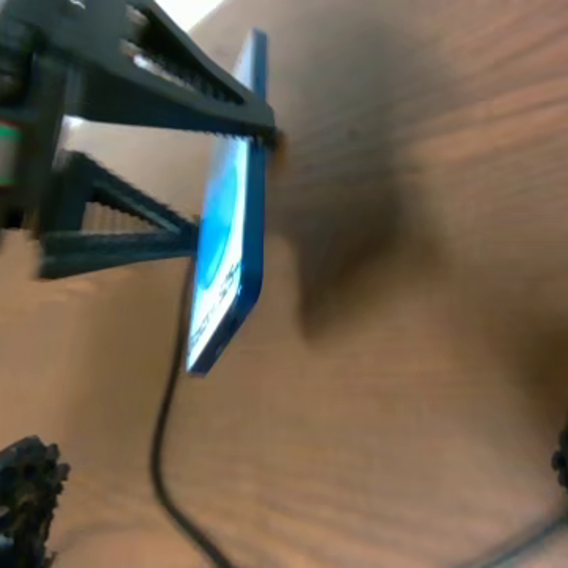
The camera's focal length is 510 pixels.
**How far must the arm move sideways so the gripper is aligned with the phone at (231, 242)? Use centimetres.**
left 2.0 centimetres

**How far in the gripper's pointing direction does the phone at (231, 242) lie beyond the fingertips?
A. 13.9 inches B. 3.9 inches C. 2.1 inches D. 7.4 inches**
B

